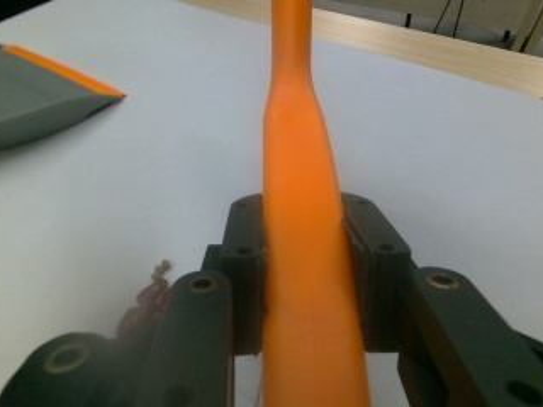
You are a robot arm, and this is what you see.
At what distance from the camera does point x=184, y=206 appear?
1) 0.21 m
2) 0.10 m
1

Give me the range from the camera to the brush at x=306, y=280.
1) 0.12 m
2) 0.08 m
2

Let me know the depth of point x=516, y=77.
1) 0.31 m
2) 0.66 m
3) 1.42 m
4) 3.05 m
1

